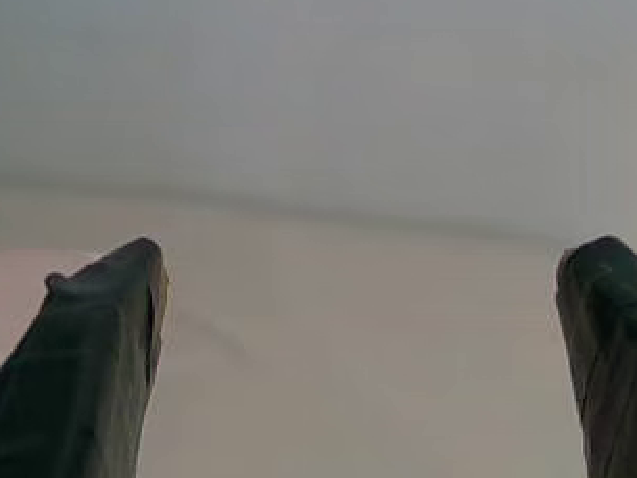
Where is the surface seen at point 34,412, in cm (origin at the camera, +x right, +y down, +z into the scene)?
(-2.3, 1.4, 6.9)

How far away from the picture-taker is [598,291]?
9.4 cm

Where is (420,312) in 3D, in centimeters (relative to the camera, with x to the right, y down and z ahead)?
(10.2, 7.2, 86.6)

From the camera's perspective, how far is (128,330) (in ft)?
0.272

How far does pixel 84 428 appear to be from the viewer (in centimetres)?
6.9

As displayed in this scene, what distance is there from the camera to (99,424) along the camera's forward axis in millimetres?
71

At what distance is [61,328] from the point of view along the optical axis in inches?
3.09

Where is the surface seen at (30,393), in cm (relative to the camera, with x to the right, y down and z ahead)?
(-2.4, 1.3, 7.1)

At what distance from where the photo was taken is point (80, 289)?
86 mm

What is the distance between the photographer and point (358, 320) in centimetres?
84.4

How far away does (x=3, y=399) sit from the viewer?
0.234 ft

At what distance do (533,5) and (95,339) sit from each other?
0.897m

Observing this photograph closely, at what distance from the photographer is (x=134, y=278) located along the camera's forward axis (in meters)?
0.091
